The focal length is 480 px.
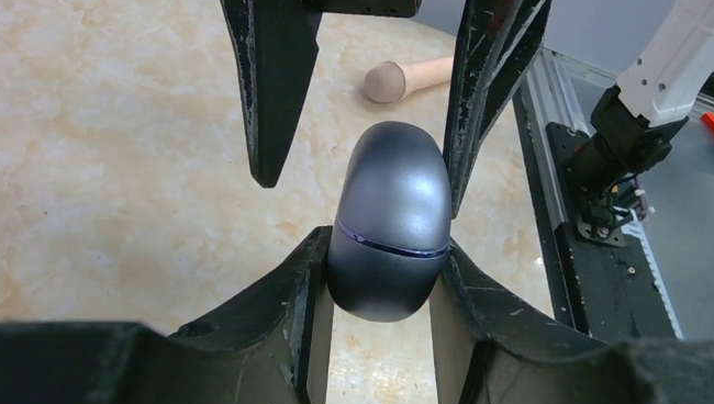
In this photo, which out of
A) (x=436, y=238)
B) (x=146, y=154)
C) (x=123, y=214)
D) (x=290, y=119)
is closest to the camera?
(x=436, y=238)

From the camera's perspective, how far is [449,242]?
12.8 centimetres

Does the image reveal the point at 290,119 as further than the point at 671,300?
No

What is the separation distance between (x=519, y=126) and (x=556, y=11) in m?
0.25

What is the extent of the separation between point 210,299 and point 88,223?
0.365ft

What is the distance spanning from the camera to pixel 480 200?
53.4cm

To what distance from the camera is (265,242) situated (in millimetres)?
415

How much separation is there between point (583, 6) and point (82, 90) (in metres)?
0.73

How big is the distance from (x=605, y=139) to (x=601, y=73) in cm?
36.0

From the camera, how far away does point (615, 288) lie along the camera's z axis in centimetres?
51.4

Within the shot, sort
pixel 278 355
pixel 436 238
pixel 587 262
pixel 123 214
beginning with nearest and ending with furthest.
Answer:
pixel 278 355 < pixel 436 238 < pixel 123 214 < pixel 587 262

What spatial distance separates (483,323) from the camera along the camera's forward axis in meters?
0.08

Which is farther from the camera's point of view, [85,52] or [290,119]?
[85,52]

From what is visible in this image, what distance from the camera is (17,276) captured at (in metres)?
0.34

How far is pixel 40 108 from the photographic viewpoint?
1.379ft

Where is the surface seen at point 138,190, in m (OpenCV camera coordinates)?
(-0.182, -0.010, 0.406)

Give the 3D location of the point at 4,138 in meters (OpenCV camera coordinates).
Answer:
(-0.285, -0.052, 0.394)

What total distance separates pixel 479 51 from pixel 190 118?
39.9cm

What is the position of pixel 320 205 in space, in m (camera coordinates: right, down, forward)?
(-0.034, 0.003, 0.457)

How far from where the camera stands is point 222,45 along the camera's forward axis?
54.4 cm

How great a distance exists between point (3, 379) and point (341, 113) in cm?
52.2

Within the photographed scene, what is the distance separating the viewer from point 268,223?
0.43 m

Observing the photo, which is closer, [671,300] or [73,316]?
[73,316]
